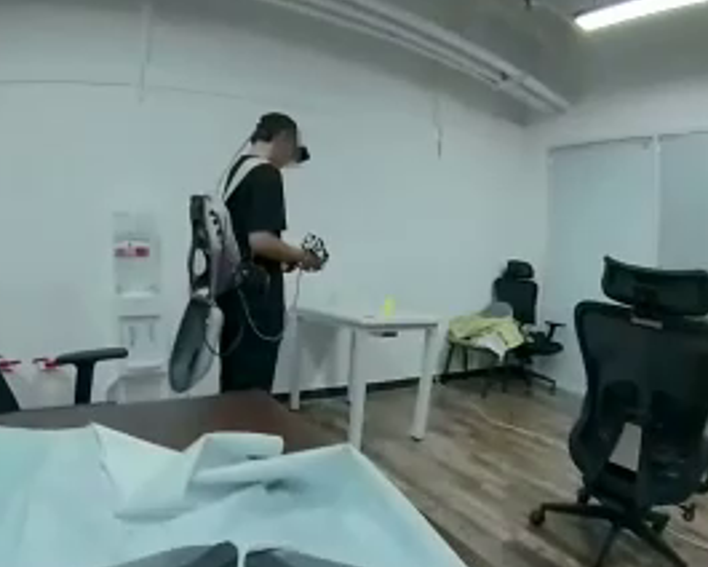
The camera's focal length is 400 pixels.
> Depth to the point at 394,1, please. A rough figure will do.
The point at 394,1 sits about 2.94m away.
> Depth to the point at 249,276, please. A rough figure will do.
The point at 249,276 sits about 1.52m away.
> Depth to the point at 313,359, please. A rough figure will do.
The point at 313,359 sits about 2.91m away.
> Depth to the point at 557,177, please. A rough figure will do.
The point at 557,177 sits about 4.12m away.
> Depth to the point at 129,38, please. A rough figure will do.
The point at 129,38 sits about 2.11m away.
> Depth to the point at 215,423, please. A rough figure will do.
The point at 215,423 sits about 0.60m away.
